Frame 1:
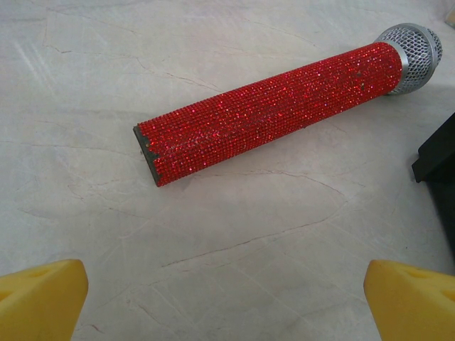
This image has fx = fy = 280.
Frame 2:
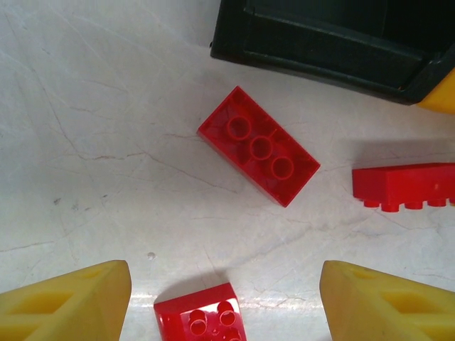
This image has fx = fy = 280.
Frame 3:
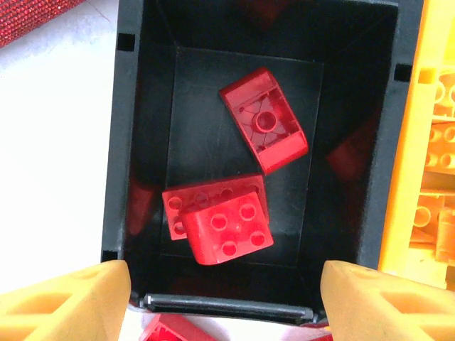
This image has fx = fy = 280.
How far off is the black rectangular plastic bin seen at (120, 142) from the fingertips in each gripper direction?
4.2 centimeters to the left, 3.3 centimeters up, 3.9 centimeters forward

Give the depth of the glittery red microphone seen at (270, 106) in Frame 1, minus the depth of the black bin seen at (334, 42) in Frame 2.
3.1 centimeters

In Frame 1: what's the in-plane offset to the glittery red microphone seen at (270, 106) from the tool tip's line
2.7 centimeters to the right, 3.4 centimeters up

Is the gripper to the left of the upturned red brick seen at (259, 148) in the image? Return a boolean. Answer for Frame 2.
true

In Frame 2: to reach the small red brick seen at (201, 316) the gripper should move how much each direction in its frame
1.2 centimeters to the left, 6.2 centimeters down, 3.1 centimeters forward

